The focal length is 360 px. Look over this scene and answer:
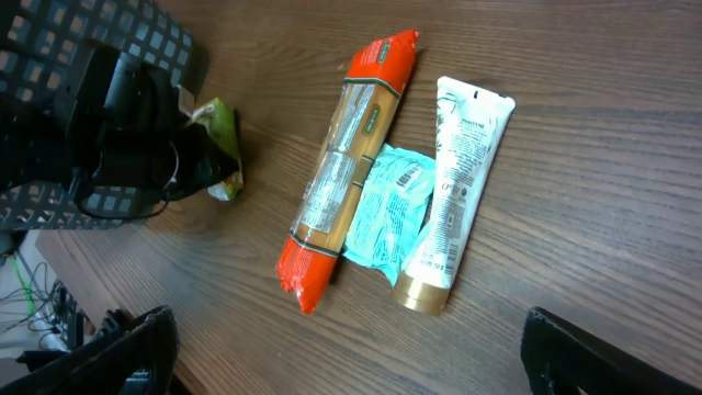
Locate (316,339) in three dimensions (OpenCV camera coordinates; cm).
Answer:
(-3.4, 15.8, 39.1)

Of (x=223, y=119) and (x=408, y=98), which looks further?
(x=223, y=119)

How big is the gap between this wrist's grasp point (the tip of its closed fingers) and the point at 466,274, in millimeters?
260

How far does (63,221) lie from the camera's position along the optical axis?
486 mm

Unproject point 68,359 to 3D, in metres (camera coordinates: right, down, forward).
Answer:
(-0.051, 0.030, 0.064)

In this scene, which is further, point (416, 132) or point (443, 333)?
point (416, 132)

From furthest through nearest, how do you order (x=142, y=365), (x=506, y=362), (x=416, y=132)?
(x=416, y=132), (x=506, y=362), (x=142, y=365)

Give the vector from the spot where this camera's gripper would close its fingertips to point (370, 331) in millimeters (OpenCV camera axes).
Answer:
(23, 104, 268)

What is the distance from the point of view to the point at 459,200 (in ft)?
1.016

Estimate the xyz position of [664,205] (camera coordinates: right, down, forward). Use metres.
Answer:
(0.239, 0.007, 0.266)

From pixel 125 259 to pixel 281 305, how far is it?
356 mm

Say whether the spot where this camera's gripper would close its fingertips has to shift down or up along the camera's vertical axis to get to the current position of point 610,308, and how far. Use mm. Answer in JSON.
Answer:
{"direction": "down", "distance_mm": 52}

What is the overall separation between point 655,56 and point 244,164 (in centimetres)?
46.2

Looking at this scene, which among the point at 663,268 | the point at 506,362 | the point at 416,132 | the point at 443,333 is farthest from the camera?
the point at 416,132

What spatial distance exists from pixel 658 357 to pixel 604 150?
15.8 cm

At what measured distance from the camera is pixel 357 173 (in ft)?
1.179

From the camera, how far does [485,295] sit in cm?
31.6

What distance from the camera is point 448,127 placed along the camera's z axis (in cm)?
31.2

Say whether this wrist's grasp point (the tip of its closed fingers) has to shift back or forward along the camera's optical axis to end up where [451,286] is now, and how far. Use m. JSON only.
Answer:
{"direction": "forward", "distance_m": 0.213}

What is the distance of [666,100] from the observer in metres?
0.279

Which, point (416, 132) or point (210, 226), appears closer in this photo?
point (416, 132)

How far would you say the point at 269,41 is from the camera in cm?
53.8

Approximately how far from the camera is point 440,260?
11.81 inches

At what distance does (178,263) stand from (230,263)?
11.4cm

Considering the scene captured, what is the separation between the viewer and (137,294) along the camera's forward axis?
0.572 metres

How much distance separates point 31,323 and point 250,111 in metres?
2.469

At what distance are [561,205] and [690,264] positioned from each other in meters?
0.090
